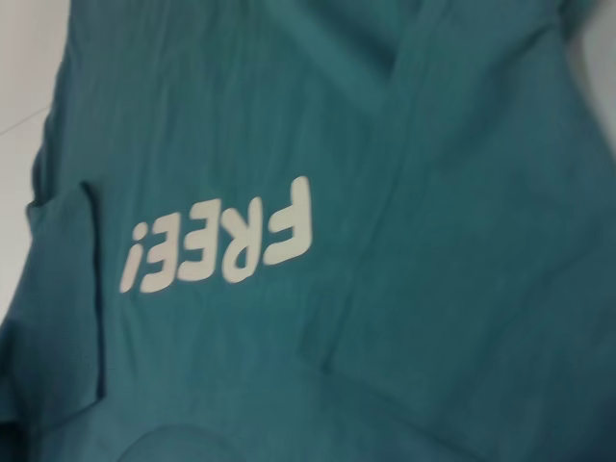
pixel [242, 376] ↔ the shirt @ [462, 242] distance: 14 centimeters
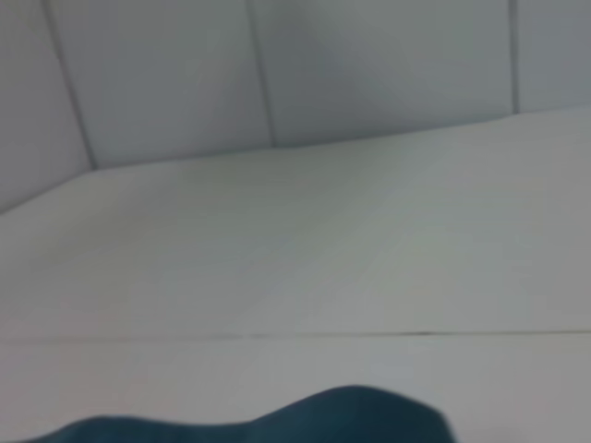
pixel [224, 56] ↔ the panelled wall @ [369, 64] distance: 26 centimeters
